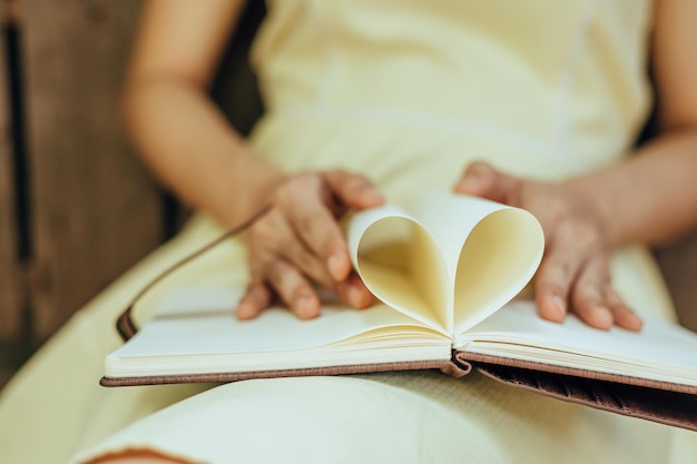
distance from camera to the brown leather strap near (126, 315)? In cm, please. 51.4 centimetres
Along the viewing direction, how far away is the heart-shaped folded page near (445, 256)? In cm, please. 44.3 centimetres
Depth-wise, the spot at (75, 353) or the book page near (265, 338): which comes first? the book page near (265, 338)
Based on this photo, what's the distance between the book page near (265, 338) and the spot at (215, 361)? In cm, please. 2.6 centimetres
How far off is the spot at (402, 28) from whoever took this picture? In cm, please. 66.7 centimetres
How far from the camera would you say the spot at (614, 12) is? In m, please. 0.650 metres
